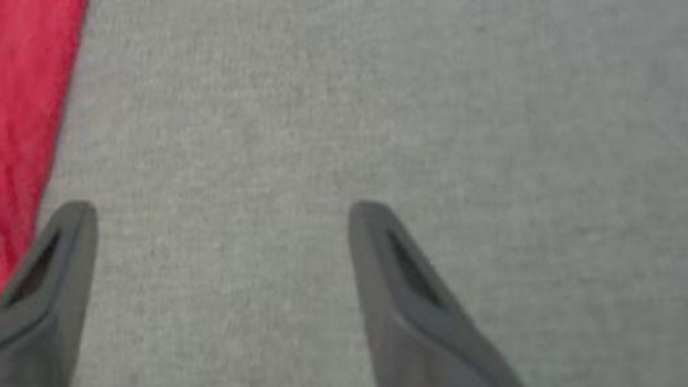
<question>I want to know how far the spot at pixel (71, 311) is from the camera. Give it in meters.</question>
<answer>0.084 meters.</answer>
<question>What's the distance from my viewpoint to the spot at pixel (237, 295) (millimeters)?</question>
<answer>182 millimeters.</answer>
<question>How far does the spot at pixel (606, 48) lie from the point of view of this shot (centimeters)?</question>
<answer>21.1 centimeters.</answer>
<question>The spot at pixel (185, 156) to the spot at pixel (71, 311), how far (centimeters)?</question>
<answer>12.0 centimeters.</answer>
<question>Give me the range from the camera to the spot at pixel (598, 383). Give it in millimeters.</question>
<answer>170 millimeters.</answer>
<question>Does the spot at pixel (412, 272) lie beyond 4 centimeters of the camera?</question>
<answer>Yes.</answer>
